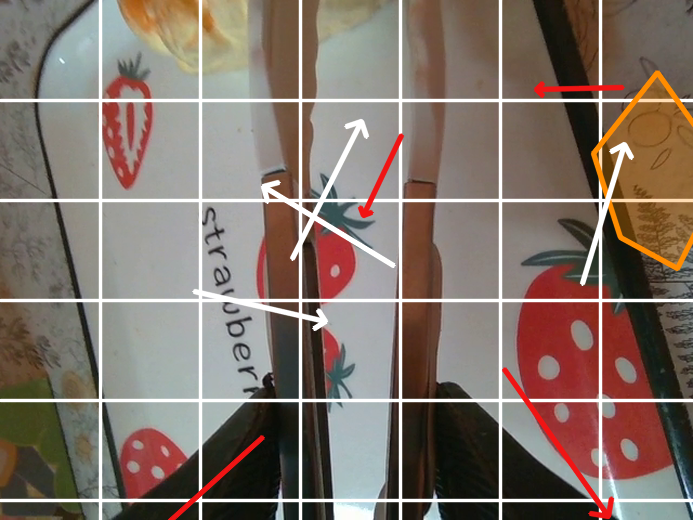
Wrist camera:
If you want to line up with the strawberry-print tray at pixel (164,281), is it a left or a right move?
left
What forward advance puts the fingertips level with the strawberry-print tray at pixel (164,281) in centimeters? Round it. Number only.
12
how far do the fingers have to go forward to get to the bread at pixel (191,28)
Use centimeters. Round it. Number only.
10
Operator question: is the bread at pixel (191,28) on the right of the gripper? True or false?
False.
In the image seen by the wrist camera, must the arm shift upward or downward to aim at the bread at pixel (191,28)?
up
